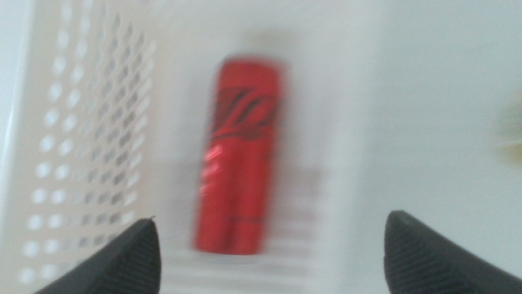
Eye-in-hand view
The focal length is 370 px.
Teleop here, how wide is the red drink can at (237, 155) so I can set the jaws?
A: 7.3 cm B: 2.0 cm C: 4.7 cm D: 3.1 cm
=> C: 4.7 cm
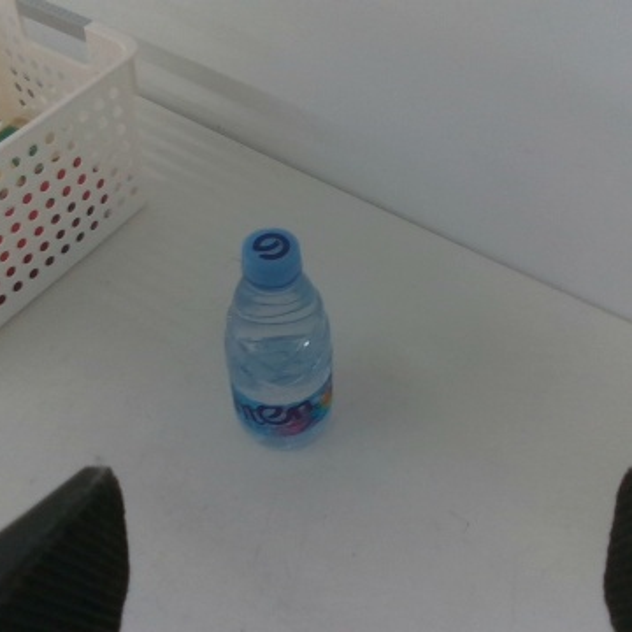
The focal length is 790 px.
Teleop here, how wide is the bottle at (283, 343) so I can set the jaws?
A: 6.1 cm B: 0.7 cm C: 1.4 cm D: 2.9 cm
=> A: 6.1 cm
